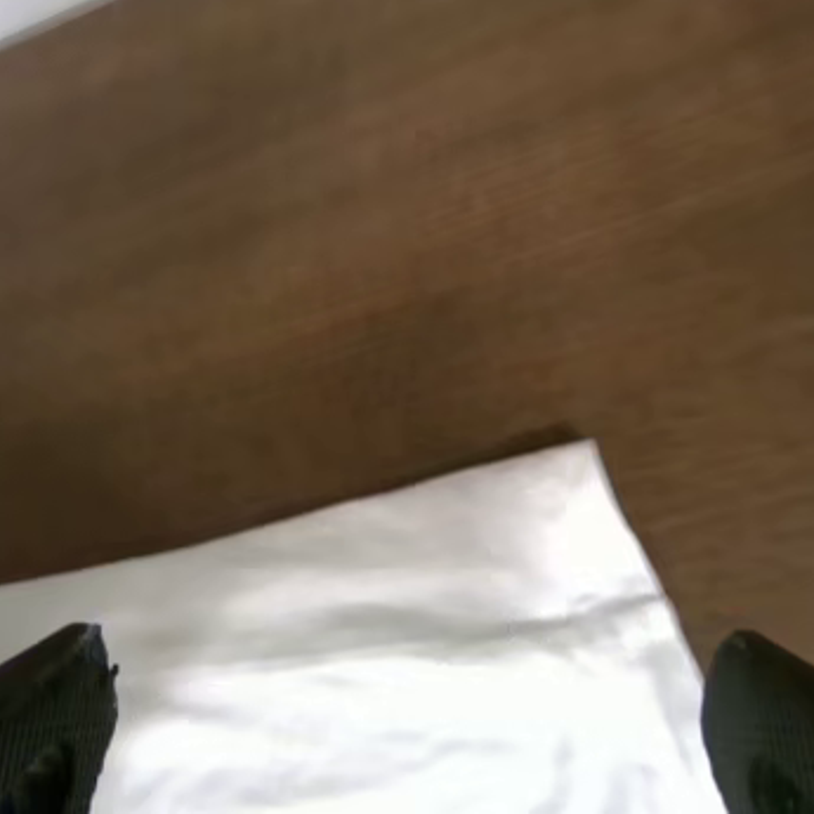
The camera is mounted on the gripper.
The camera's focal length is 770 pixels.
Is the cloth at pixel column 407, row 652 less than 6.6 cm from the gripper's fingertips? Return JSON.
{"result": false}
